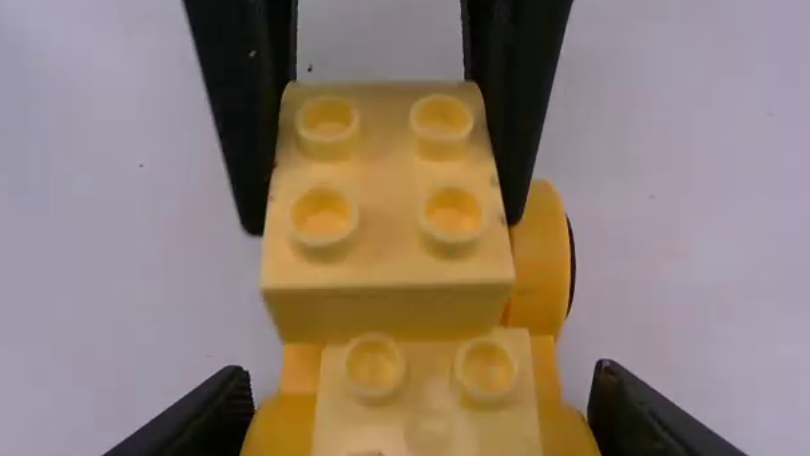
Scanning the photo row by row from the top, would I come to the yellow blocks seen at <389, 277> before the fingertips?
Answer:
Yes.
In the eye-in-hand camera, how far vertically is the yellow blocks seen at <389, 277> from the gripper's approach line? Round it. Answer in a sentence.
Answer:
In the gripper's frame, the yellow blocks seen at <389, 277> sits relative to its pointing line, up or down, at 4 cm up.
